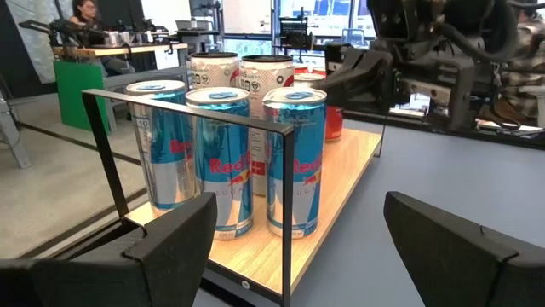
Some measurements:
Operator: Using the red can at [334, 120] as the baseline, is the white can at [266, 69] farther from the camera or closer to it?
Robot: closer
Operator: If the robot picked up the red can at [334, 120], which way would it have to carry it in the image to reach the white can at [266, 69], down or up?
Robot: up
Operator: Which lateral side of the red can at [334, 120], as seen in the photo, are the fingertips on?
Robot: left
